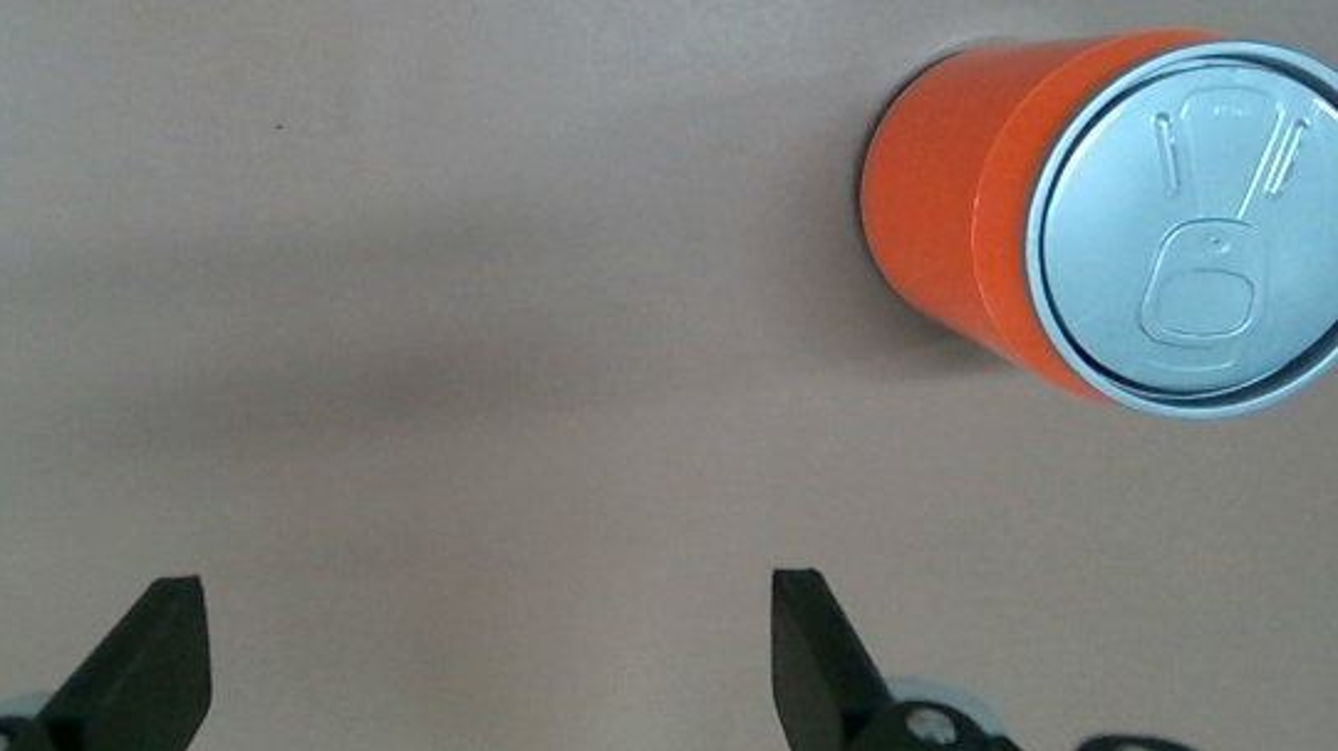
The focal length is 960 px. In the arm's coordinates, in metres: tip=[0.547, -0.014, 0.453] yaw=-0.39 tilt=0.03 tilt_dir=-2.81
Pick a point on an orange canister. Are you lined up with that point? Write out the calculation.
Orange canister: pixel (1111, 206)
Spot straight below the gripper: (544, 239)
Error right in the picture ~ 0.249 m
Error up in the picture ~ 0.039 m
Picture right, in the arm's axes = (cos(yaw), sin(yaw)) = (cos(-0.39), sin(-0.39)) = (0.925, -0.380)
Picture up, in the arm's axes = (-sin(yaw), cos(yaw)) = (0.380, 0.925)
Move = error right * picture right + error up * picture up = 0.249 * (0.925, -0.380) + 0.039 * (0.380, 0.925) = (0.245, -0.059) m
Target = tip + move = (0.547, -0.014) + (0.245, -0.059) = (0.792, -0.073) m
Length of the move = sqrt(0.245**2 + (-0.059)**2) = 0.252 m
Lined up (within 0.02 m)? 0.252 >= 0.02, so no
